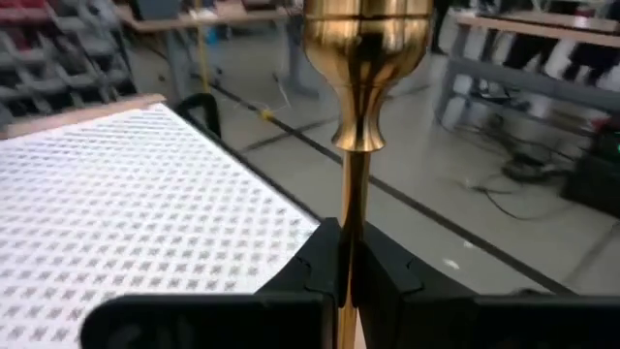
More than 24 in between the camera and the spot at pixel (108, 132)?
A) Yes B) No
B
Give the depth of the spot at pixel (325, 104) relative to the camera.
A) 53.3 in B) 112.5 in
B
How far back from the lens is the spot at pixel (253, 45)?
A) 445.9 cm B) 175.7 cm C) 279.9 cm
A
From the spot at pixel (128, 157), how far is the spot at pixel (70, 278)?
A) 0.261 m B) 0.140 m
B
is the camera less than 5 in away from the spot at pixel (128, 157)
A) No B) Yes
A
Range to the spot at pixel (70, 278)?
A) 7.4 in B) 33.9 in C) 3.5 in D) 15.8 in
A
